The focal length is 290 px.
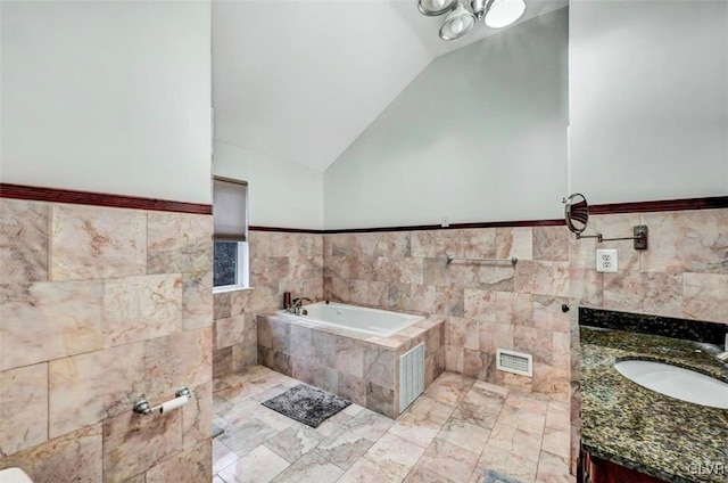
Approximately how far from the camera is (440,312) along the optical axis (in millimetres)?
3113

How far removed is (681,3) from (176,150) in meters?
2.46

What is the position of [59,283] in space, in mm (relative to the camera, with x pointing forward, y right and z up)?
(1011, -1059, -145)

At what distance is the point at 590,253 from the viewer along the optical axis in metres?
1.61

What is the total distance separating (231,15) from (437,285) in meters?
2.95

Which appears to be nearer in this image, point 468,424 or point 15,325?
point 15,325

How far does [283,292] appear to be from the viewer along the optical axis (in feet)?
11.7

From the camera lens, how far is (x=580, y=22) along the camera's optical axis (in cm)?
165

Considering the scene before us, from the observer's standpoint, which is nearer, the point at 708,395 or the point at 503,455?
the point at 708,395

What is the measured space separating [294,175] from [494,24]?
2.57 metres

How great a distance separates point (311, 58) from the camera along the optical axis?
2676 millimetres

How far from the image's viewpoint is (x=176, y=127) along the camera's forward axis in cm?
130

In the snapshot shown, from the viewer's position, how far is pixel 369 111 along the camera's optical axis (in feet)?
11.6

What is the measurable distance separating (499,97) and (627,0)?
4.38ft

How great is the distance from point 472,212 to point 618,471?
253 centimetres

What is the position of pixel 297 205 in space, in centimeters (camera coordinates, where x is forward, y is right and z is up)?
(379, -87, 47)

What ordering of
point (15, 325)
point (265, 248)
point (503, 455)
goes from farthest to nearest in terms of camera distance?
point (265, 248)
point (503, 455)
point (15, 325)

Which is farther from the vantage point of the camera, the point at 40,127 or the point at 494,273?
the point at 494,273

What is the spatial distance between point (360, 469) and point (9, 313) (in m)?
1.78

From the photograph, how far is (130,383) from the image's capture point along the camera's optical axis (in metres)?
1.17

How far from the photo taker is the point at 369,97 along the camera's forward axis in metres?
3.37

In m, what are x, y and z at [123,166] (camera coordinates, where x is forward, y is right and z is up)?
(1.16, -0.96, 0.30)

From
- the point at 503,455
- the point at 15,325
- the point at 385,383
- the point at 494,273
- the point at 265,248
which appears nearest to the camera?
the point at 15,325
